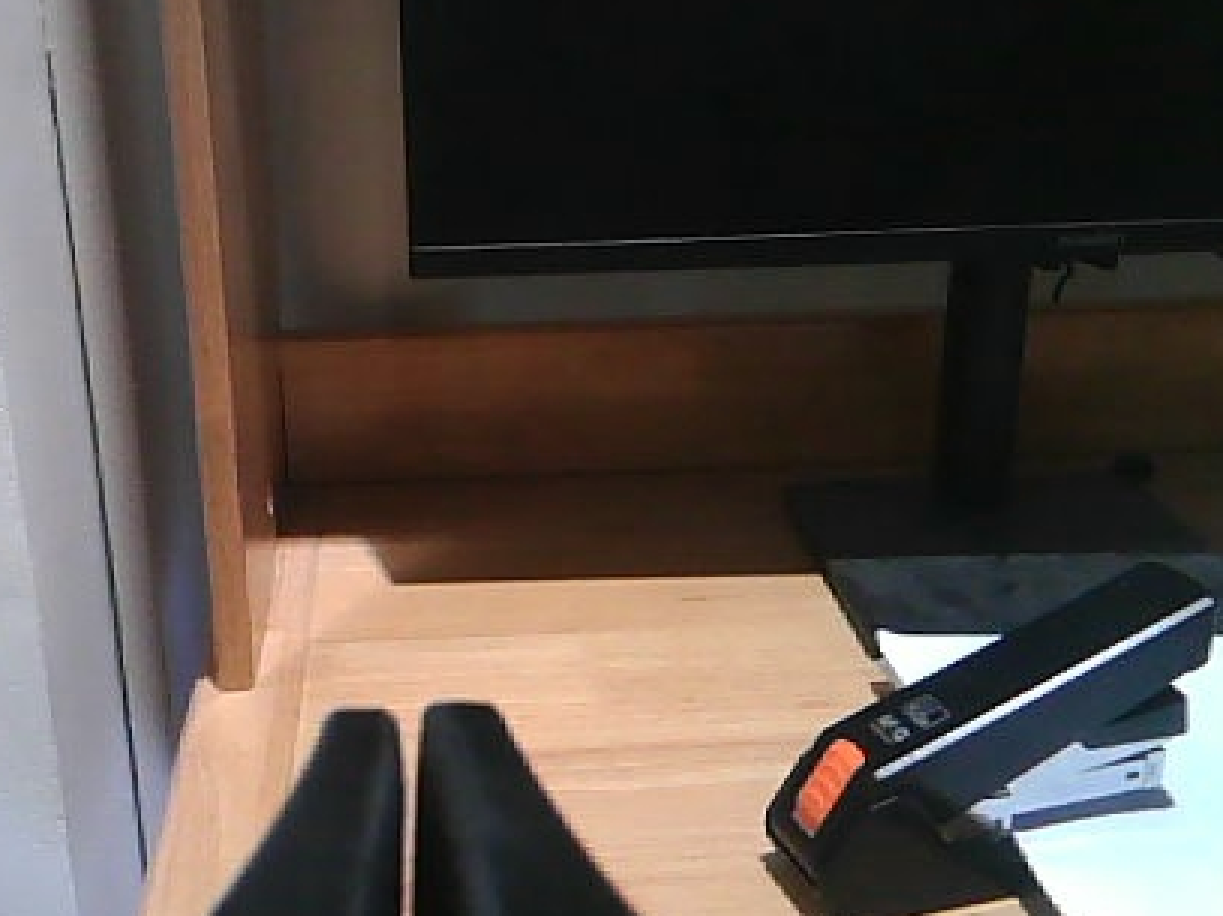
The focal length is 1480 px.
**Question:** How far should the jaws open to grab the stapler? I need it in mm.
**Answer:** Approximately 58 millimetres.

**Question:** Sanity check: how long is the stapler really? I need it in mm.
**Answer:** around 141 millimetres

